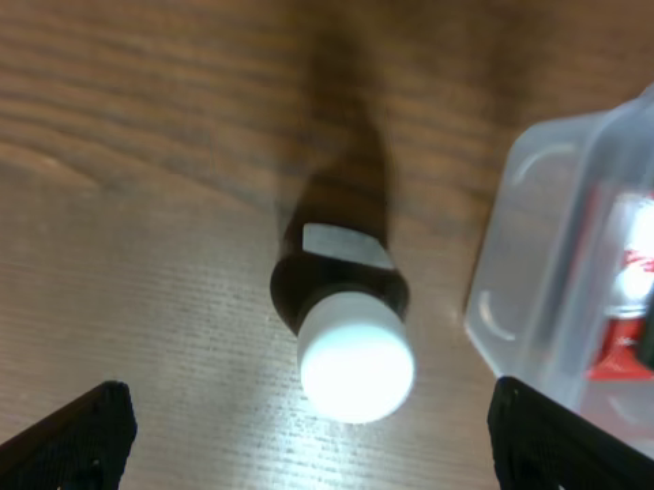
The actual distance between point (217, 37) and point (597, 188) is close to 16.2 centimeters.
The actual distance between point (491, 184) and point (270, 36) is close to 12.4 centimeters.
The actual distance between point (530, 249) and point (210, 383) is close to 17.8 centimeters.
